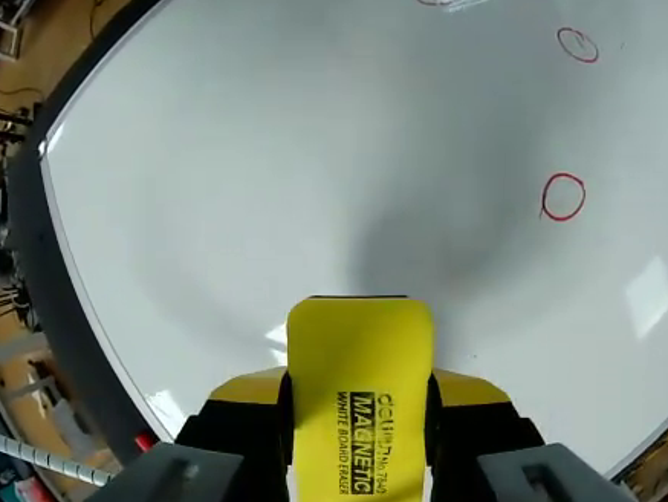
estimated depth of the spot at pixel x=213, y=147: 19.0cm
the spot at pixel x=318, y=126 z distance from camera: 17.7cm
the spot at pixel x=190, y=305 vs the eraser at x=359, y=418 closest: the eraser at x=359, y=418
the spot at pixel x=343, y=241 or the spot at pixel x=289, y=365 nearer camera: the spot at pixel x=289, y=365
distance the spot at pixel x=343, y=241 to the eraser at x=359, y=418: 10.7cm
the spot at pixel x=499, y=325 depth value: 16.8cm
depth at the spot at pixel x=468, y=88: 16.0cm
